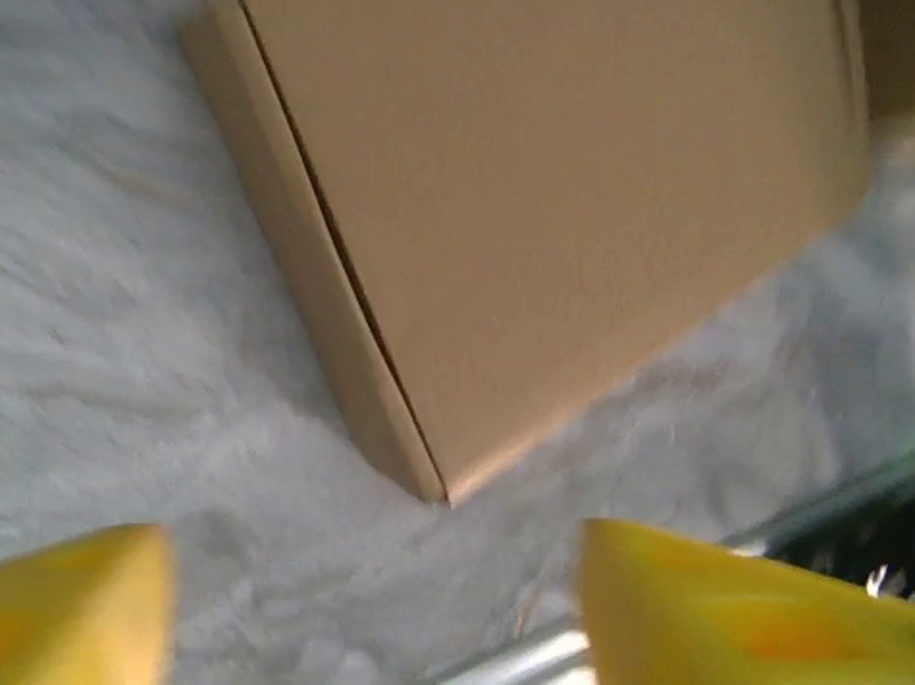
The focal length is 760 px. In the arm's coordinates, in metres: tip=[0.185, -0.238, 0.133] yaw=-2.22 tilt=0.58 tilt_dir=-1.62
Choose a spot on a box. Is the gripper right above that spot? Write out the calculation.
Box: at (561, 145)
Going straight down, the gripper lands at: (149, 359)
Error right in the picture ≈ 0.102 m
Error up in the picture ≈ 0.056 m
Picture right, in the arm's axes = (cos(yaw), sin(yaw)) = (cos(-2.22), sin(-2.22)) = (-0.605, -0.797)
Picture up, in the arm's axes = (-sin(yaw), cos(yaw)) = (0.797, -0.605)
Move = error right × picture right + error up × picture up = 0.102 × (-0.605, -0.797) + 0.056 × (0.797, -0.605) = (-0.017, -0.115) m
Target = tip + move = (0.185, -0.238) + (-0.017, -0.115) = (0.168, -0.353) m
Length of the move = √((-0.017)² + (-0.115)²) = 0.116 m
Lined up (within 0.02 m)? 0.116 ≥ 0.02, so no
